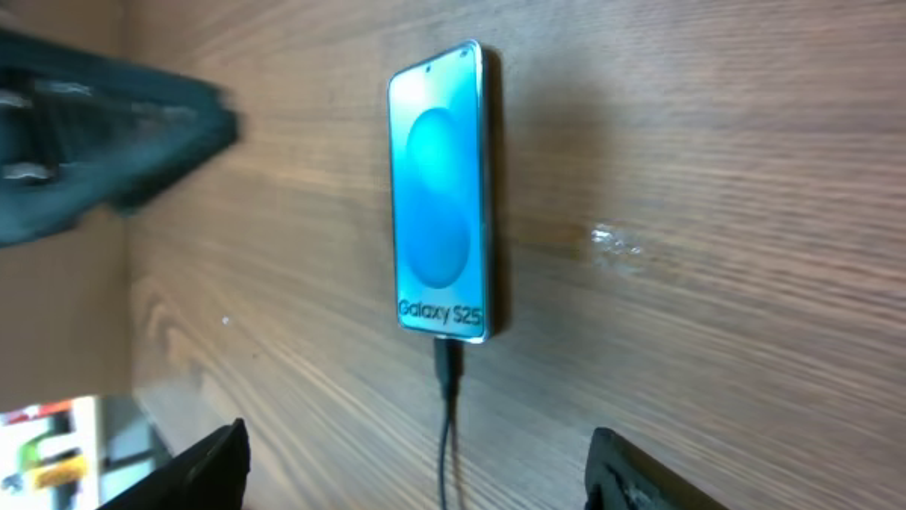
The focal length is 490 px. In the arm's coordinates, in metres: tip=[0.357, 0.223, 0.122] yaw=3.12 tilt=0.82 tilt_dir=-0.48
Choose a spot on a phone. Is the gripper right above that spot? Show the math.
Phone: at (437, 99)
Spot straight below the gripper: (653, 340)
Error right in the image ≈ -0.108 m
Error up in the image ≈ 0.107 m
Image right, in the arm's axes = (cos(yaw), sin(yaw)) = (cos(3.12), sin(3.12)) = (-1.000, 0.022)
Image up, in the arm's axes = (-sin(yaw), cos(yaw)) = (-0.022, -1.000)
Move = error right · image right + error up · image up = -0.108 · (-1.000, 0.022) + 0.107 · (-0.022, -1.000) = (0.106, -0.109) m
New position = tip + move = (0.357, 0.223) + (0.106, -0.109) = (0.463, 0.114) m
Length of the move = √(0.106² + (-0.109)²) = 0.152 m
Lined up (within 0.02 m)? 0.152 ≥ 0.02, so no
